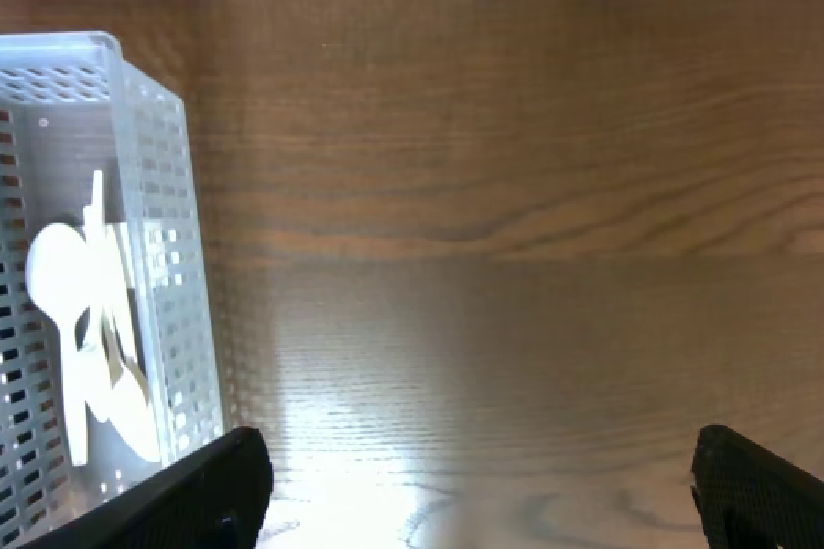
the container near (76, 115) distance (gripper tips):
0.381m.
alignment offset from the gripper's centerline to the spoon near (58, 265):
Left by 0.274m, then down by 0.058m.
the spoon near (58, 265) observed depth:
0.334m.
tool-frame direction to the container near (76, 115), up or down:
Up.
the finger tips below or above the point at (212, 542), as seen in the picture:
Above.
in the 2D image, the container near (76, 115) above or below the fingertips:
Above.
